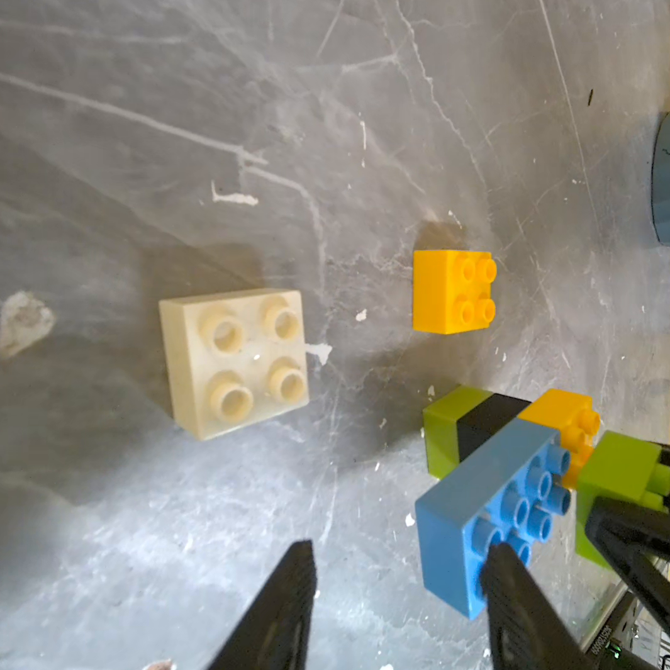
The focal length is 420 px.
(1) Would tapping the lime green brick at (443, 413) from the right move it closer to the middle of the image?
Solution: yes
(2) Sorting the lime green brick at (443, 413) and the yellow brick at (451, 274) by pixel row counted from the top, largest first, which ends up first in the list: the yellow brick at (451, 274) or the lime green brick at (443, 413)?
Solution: the lime green brick
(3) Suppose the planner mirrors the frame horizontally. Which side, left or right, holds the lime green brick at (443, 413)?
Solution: left
